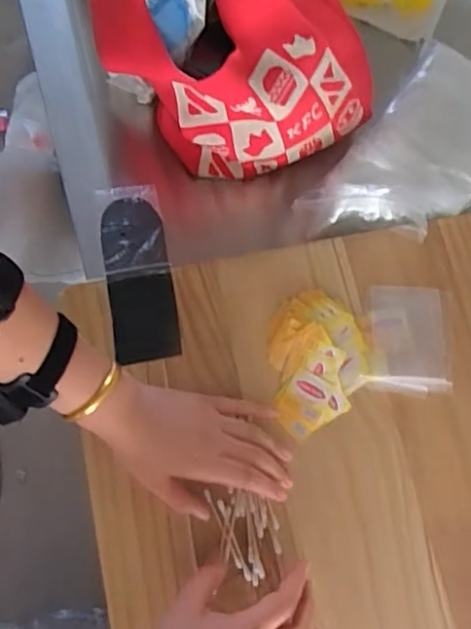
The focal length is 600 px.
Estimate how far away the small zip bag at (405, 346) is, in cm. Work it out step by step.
Opposite edges: (407, 286), (407, 393)
Real size ≈ 10.4 cm
Size in pixels = 393 − 286 = 107 px
Distance = focal length × real size ÷ size in pixels = 600 × 10.4 ÷ 107 = 58.3 cm
